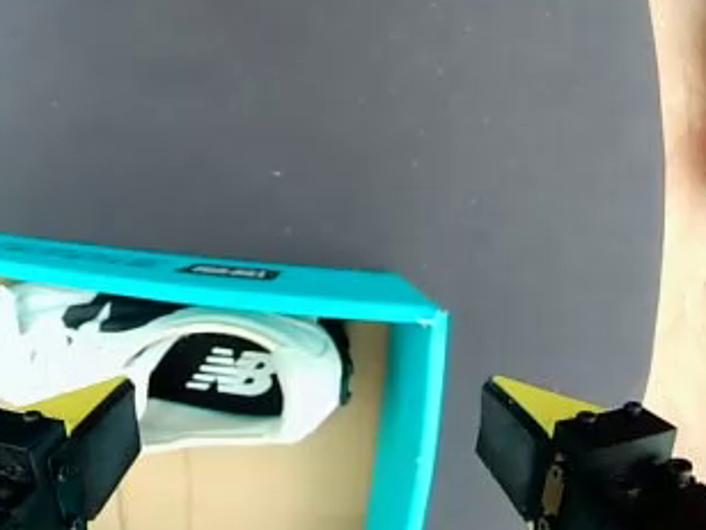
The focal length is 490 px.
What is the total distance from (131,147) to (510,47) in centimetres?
30.7

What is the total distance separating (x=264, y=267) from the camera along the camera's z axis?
314 mm

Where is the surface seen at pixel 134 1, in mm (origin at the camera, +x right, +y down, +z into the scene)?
(-178, -213, 324)

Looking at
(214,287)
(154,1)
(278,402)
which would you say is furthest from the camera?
(154,1)

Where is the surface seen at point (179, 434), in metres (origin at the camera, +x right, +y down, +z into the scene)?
(-0.098, 0.102, 0.260)

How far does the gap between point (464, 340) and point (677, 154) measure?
116.2 centimetres

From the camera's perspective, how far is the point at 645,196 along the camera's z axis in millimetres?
356

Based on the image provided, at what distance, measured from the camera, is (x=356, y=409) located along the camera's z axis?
1.163ft

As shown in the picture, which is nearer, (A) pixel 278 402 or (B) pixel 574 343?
(A) pixel 278 402

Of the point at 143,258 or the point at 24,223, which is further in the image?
the point at 24,223

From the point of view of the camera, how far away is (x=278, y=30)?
1.091ft

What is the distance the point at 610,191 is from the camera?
1.161 ft

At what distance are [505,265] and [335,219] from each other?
13.2 centimetres

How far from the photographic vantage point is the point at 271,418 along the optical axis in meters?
0.283

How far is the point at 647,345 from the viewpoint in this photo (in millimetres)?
367

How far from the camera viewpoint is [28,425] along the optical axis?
0.070 metres

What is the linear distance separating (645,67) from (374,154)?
0.858ft

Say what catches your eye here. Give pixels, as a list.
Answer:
- shoe [154,363]
